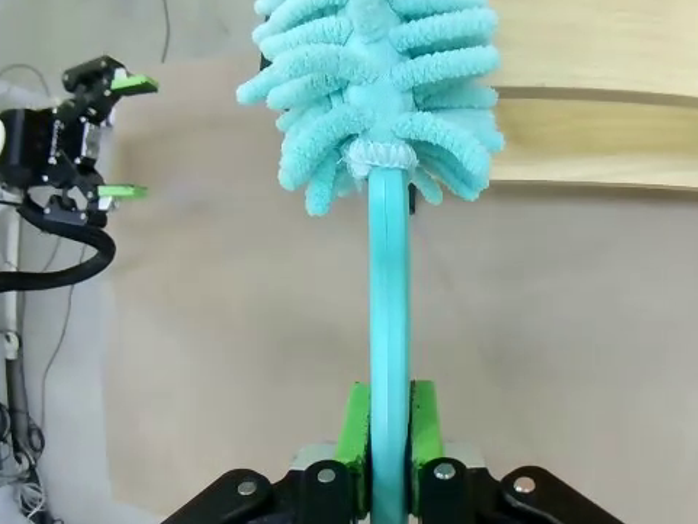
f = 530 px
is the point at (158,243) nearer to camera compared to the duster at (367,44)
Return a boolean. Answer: false
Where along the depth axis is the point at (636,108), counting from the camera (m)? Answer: It's 0.341 m away.
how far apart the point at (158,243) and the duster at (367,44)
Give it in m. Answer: It's about 0.564 m.
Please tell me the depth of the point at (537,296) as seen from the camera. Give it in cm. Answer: 50.8 cm, roughly.
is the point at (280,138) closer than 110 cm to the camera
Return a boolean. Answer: true
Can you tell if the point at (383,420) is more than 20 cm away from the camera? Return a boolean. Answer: false
